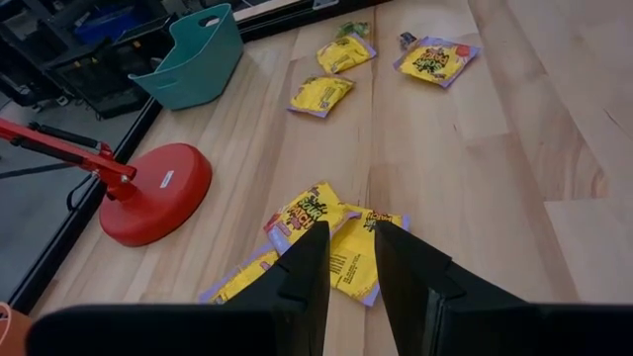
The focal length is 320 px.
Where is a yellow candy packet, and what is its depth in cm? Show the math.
Position in the image: (346, 52)
Edges: (320, 63), (366, 43)
Span in the image = sqrt((366 - 320)^2 + (63 - 43)^2) = 50 px
Real span ≈ 7.4 cm
Depth = focal length * real span / span in the image = 320 * 7.4 / 50 = 47.4 cm
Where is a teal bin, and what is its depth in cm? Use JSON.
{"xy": [188, 80], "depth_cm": 49.5}
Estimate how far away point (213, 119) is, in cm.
49.4
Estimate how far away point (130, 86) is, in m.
2.560
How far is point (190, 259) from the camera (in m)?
0.332
